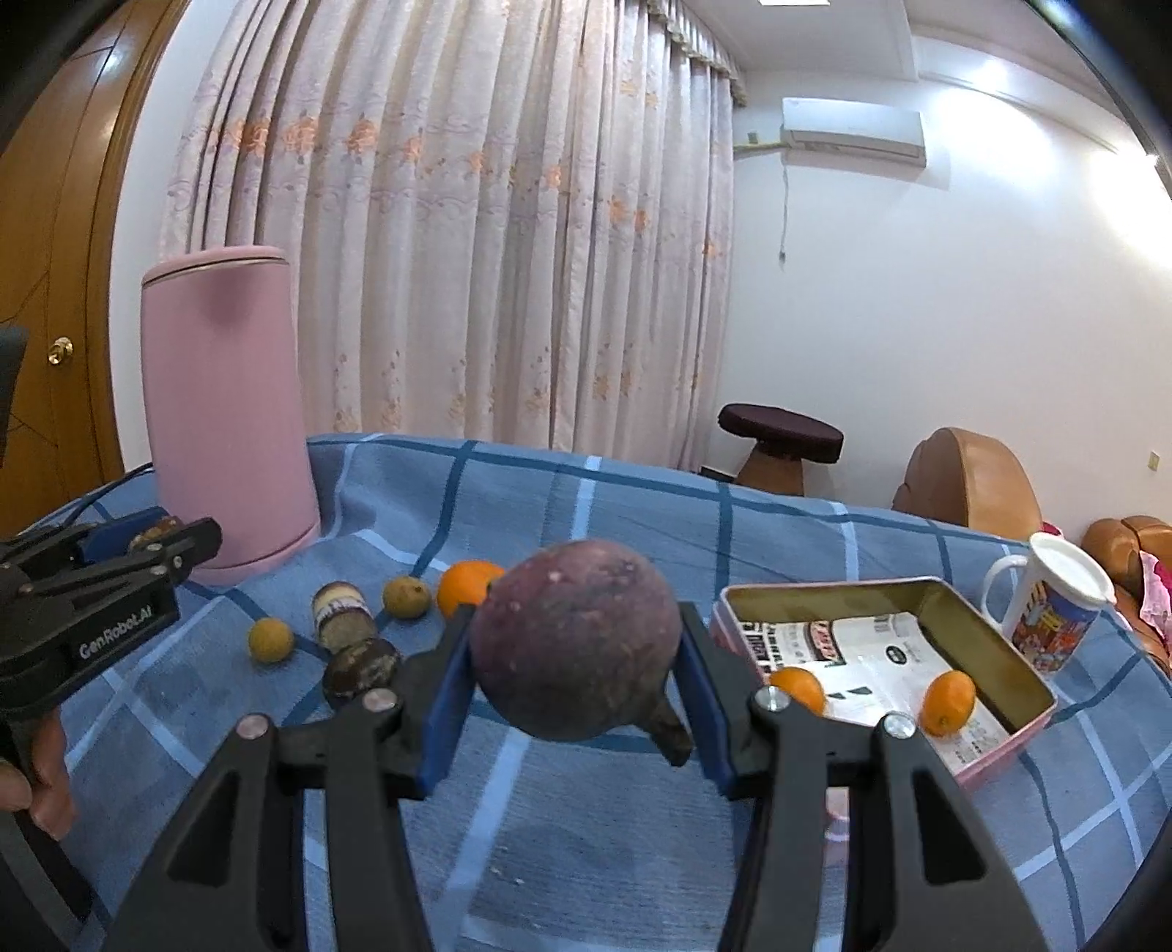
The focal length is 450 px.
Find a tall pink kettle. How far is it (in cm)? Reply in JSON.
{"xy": [226, 409], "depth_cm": 22.0}
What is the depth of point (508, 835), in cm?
13.5
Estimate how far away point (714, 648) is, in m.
0.09
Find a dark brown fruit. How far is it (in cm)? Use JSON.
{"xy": [362, 665], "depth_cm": 17.7}
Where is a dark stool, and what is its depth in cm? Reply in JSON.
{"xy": [780, 433], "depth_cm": 179.3}
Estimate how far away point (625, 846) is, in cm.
13.5
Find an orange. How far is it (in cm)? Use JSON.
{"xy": [469, 584], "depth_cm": 24.1}
